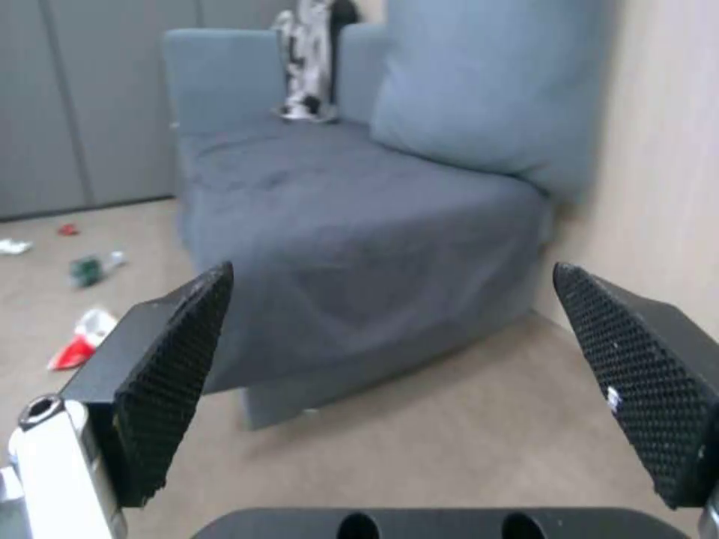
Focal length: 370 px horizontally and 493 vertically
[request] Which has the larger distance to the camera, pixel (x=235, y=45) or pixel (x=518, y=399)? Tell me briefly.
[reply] Pixel (x=235, y=45) sits farther back.
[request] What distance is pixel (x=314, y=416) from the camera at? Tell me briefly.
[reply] Its depth is about 68.0 centimetres.
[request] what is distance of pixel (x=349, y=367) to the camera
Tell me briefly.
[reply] Depth: 70.0 centimetres.
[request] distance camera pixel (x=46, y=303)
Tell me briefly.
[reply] 105.8 centimetres.
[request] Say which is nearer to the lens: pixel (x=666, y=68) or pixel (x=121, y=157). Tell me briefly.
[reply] I'd say pixel (x=666, y=68).
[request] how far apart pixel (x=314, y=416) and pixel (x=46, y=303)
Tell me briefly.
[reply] Straight line: 91.9 centimetres.
